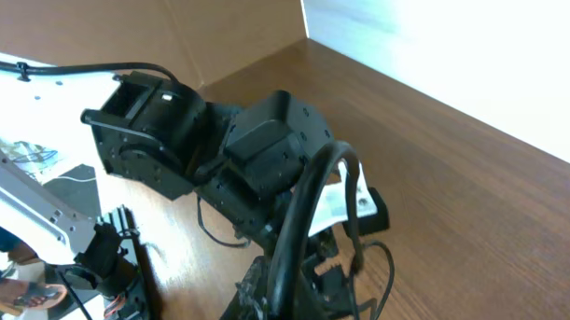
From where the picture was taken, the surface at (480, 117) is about 66.1 cm away.
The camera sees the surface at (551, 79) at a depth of 51.0 cm.
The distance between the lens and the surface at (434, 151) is 63.2 cm.
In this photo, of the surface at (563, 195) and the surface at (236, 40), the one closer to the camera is the surface at (563, 195).
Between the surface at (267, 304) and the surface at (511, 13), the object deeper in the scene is the surface at (511, 13).
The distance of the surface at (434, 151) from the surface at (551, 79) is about 21.6 cm.
